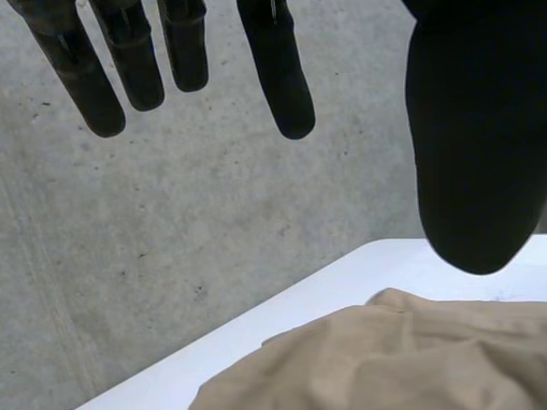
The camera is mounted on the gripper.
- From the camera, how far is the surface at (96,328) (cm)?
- 61.5 cm.
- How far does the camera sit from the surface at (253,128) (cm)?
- 80.9 cm.
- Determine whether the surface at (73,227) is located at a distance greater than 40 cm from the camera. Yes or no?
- Yes.
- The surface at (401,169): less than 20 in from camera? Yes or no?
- No.
